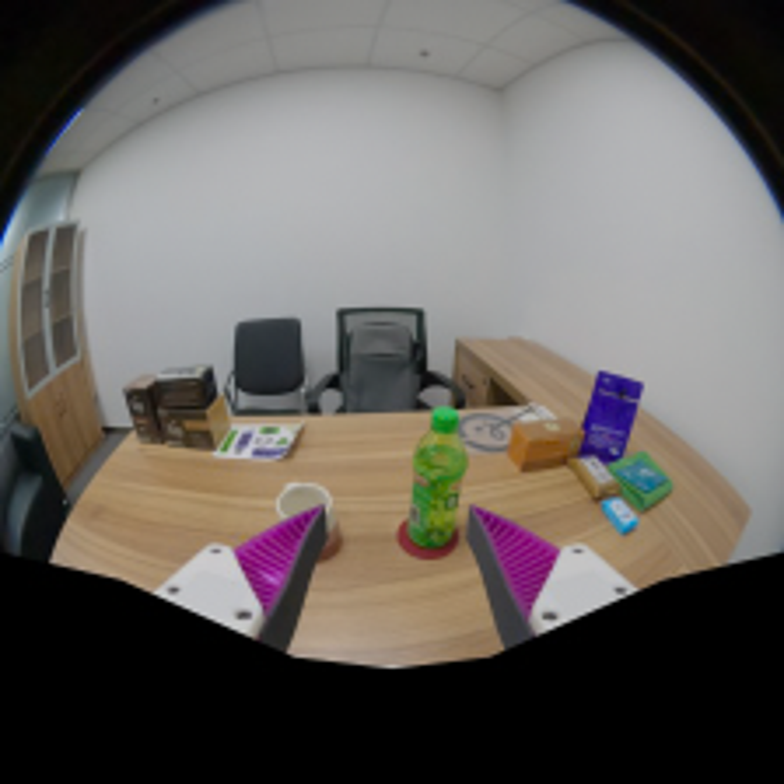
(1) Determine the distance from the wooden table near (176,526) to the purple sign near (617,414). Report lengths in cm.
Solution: 85.9 cm
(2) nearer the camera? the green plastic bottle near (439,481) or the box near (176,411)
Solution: the green plastic bottle
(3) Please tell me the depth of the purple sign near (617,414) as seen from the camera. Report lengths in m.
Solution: 0.519 m
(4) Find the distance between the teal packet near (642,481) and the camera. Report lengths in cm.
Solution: 42.6 cm
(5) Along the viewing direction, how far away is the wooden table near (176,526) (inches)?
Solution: 14.2 in
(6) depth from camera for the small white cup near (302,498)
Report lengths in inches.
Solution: 15.5 in
